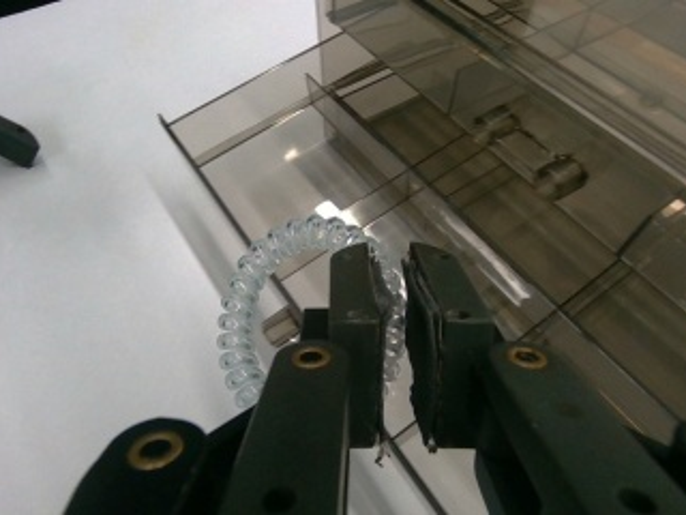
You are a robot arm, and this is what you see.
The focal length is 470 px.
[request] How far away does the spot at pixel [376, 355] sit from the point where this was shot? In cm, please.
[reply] Maybe 7.8 cm.
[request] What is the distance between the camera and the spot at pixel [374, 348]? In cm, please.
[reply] It's 7.7 cm away.
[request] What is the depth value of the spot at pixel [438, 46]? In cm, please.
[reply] The spot at pixel [438, 46] sits about 14.8 cm away.
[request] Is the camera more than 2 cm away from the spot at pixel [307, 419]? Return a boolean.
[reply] true
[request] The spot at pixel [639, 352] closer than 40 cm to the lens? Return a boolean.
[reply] true
